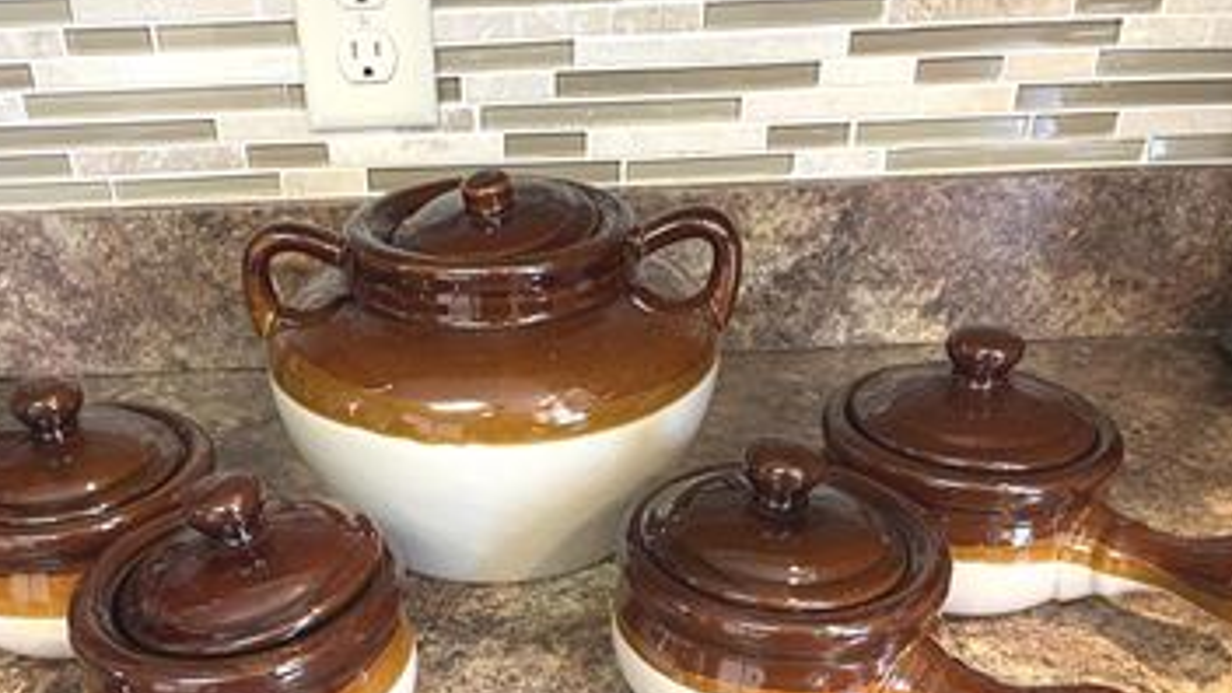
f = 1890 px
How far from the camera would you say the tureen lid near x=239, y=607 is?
About 660 mm

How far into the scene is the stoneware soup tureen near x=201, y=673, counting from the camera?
About 641 mm

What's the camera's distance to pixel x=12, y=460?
About 752 mm

